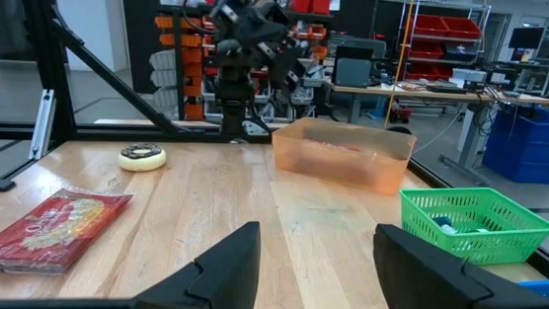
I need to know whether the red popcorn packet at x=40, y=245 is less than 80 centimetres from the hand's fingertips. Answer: yes
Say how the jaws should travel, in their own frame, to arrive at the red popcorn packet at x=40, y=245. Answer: left: 28.2 centimetres, then down: 13.6 centimetres, then forward: 20.5 centimetres
